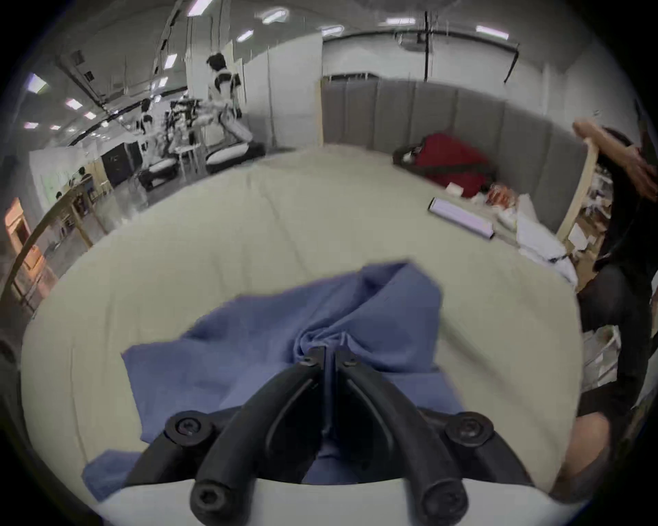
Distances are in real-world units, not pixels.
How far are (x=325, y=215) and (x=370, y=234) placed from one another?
0.10 meters

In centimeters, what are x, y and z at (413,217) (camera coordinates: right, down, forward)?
(16.8, -9.1, 35.8)

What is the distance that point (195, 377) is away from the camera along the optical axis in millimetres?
135

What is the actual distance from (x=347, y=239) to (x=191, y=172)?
349.6 centimetres

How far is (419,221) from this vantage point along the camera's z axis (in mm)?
349

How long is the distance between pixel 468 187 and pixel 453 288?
39.0 cm

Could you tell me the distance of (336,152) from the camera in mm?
736

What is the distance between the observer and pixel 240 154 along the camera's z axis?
1.74 metres

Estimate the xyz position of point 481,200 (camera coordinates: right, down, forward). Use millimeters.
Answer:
(426, -176, 419)

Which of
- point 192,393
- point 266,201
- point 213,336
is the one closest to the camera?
point 192,393

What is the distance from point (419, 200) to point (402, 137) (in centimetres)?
38.6

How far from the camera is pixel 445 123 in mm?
463

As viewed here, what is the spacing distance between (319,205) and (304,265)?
0.17m

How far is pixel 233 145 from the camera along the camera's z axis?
177.4cm

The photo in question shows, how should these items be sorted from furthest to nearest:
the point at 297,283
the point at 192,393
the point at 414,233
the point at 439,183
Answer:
the point at 439,183 → the point at 414,233 → the point at 297,283 → the point at 192,393

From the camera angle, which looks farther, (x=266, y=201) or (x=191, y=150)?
(x=191, y=150)

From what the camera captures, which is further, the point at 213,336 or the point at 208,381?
the point at 213,336

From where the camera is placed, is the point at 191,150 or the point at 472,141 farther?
the point at 191,150

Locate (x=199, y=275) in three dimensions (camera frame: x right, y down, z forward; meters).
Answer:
(-0.193, 0.018, 0.249)

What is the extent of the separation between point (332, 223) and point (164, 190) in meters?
3.10

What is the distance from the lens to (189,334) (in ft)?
0.57

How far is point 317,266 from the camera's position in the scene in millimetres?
261

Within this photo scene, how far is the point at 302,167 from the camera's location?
59.9 centimetres
